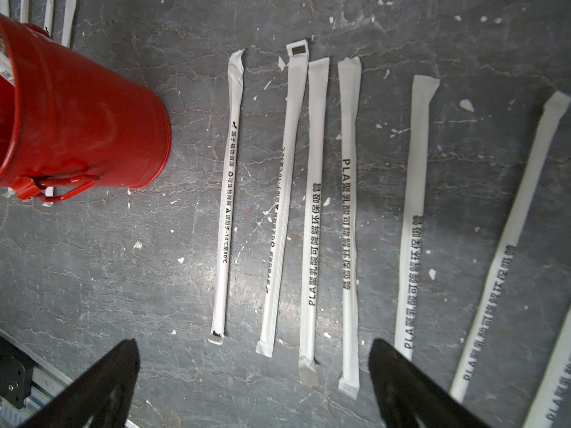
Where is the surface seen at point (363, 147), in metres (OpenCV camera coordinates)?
(0.055, -0.045, 0.181)

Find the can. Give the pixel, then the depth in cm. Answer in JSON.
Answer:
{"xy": [76, 122], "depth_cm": 12.7}

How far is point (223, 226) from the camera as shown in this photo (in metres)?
0.202

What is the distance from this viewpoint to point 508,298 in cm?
17.5

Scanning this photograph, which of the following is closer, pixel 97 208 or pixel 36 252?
pixel 97 208

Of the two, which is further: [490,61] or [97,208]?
[97,208]

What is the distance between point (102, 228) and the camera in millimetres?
235

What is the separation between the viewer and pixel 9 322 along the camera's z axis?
0.928 feet

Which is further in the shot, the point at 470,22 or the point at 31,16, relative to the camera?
the point at 31,16

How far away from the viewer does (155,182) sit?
217mm

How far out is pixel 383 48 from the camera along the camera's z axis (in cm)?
17.3

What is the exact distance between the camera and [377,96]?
177 millimetres

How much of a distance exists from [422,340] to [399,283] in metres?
0.043

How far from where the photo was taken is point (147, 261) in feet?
0.746

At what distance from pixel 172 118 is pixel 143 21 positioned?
0.086m

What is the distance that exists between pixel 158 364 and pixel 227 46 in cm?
29.3

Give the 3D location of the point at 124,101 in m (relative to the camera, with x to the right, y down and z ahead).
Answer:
(-0.118, -0.076, 0.162)

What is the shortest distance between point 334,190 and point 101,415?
0.170 metres
